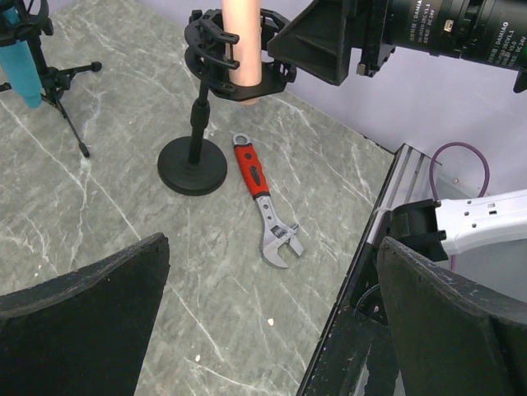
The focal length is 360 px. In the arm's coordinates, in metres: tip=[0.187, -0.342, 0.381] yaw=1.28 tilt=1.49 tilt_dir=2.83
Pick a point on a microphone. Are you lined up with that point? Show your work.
Microphone: pixel (12, 55)
Spot straight below the gripper: (197, 373)
Error right in the image: about -0.260 m
Error up in the image: about 0.275 m
Image right, in the arm's axes = (cos(yaw), sin(yaw)) = (cos(1.28), sin(1.28)) = (0.287, 0.958)
Image up, in the arm's axes = (-sin(yaw), cos(yaw)) = (-0.958, 0.287)
Move = error right * image right + error up * image up = -0.260 * (0.287, 0.958) + 0.275 * (-0.958, 0.287) = (-0.338, -0.170) m
Target = tip + move = (0.187, -0.342) + (-0.338, -0.170) = (-0.151, -0.512) m
Distance to move = sqrt((-0.338)^2 + (-0.170)^2) = 0.378 m
Lined up (within 0.02 m)? 0.378 >= 0.02, so no
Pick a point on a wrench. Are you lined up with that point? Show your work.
Wrench: pixel (279, 234)
Spot straight below the gripper: (197, 373)
Error right in the image: about 0.093 m
Error up in the image: about 0.198 m
Image right, in the arm's axes = (cos(yaw), sin(yaw)) = (cos(1.28), sin(1.28)) = (0.287, 0.958)
Image up, in the arm's axes = (-sin(yaw), cos(yaw)) = (-0.958, 0.287)
Move = error right * image right + error up * image up = 0.093 * (0.287, 0.958) + 0.198 * (-0.958, 0.287) = (-0.163, 0.146) m
Target = tip + move = (0.187, -0.342) + (-0.163, 0.146) = (0.024, -0.196) m
Distance to move = sqrt((-0.163)^2 + 0.146^2) = 0.219 m
Lined up (within 0.02 m)? 0.219 >= 0.02, so no
